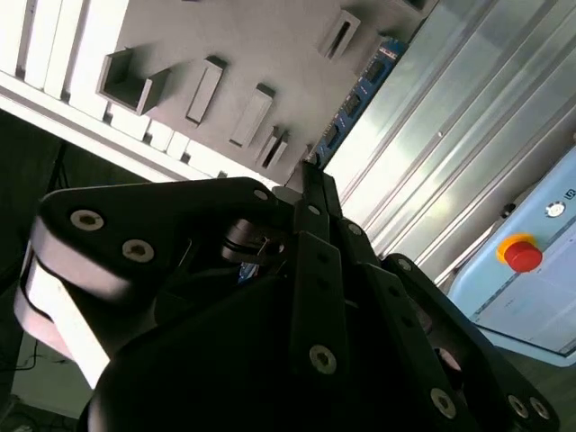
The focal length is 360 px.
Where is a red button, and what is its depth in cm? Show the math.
Location: (523, 256)
Edge pixels: (511, 244), (535, 268)
Apparent size = √((535 - 511)² + (268 - 244)²) = 34 px
Physical size ≈ 3.0 cm
Distance = focal length · physical size / apparent size = 360 · 3.0 / 34 = 31.8 cm
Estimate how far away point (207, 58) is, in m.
0.295
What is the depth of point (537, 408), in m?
0.086
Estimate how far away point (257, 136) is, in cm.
32.7
